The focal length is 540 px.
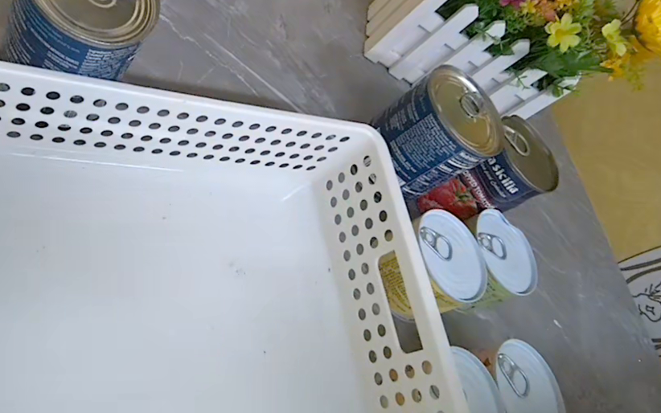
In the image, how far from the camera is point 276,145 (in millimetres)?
426

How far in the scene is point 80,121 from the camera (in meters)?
0.325

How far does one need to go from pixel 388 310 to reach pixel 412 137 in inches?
5.65

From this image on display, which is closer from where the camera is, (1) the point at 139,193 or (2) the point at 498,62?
(1) the point at 139,193

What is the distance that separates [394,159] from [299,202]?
0.308 ft

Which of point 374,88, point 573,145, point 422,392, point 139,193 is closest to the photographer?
point 139,193

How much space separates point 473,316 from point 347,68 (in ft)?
0.888

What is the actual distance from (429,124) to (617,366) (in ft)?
1.281

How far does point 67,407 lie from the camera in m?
0.303

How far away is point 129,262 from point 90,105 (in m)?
0.108

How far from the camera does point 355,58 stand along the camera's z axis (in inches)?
25.06

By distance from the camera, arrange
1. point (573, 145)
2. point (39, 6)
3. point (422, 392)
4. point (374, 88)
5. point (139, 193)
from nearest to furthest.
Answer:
point (39, 6)
point (139, 193)
point (422, 392)
point (374, 88)
point (573, 145)

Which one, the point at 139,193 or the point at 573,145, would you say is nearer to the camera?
the point at 139,193

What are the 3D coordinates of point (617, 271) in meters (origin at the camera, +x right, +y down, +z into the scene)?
(0.350, 0.071, 0.809)

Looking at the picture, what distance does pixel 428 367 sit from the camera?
0.418 m

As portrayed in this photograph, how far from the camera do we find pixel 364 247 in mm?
455

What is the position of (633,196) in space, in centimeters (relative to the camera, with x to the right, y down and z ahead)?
(40.2, -2.1, 87.6)

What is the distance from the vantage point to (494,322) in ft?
1.972

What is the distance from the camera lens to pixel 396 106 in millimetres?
514

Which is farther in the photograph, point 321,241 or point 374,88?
point 374,88

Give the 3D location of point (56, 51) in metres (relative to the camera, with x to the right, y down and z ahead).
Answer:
(-0.157, -0.084, 0.279)

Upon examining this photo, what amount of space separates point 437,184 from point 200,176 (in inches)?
8.59

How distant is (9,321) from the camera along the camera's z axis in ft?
0.971
